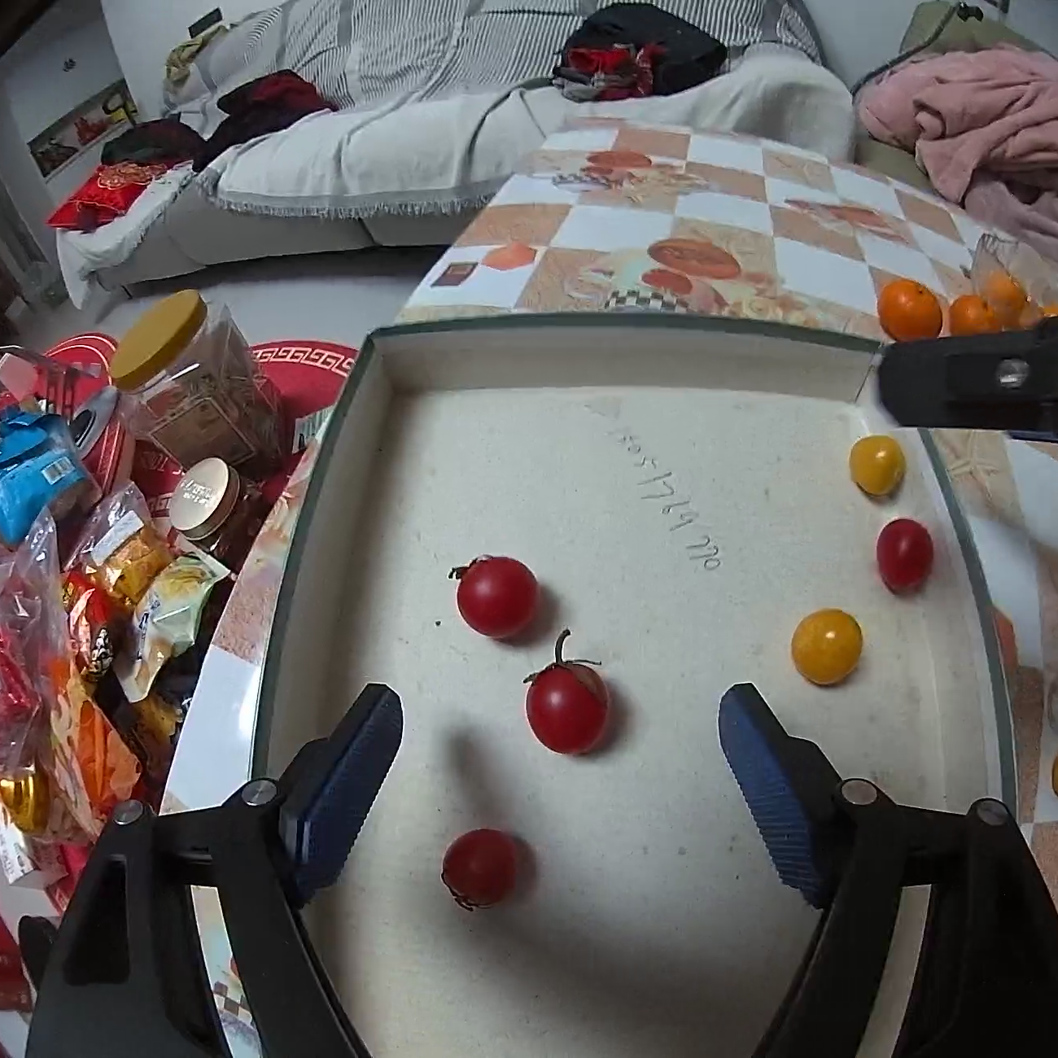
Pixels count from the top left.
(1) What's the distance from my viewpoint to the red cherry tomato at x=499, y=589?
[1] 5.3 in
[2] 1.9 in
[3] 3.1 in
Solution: [1] 5.3 in
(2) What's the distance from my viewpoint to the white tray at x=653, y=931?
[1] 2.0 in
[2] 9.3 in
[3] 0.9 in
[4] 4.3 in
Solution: [4] 4.3 in
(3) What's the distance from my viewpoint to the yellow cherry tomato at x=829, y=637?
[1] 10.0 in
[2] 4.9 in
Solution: [2] 4.9 in
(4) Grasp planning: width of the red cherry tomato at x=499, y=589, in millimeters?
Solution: 22 mm
